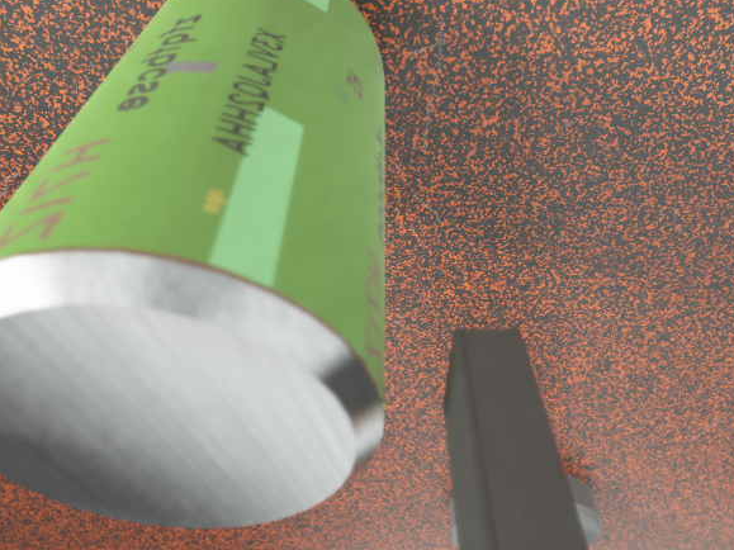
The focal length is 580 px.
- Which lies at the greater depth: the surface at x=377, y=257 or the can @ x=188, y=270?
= surface at x=377, y=257
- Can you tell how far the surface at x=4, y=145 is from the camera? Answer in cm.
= 19.1
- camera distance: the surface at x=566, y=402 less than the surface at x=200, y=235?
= no
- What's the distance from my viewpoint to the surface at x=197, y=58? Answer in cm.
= 10.1
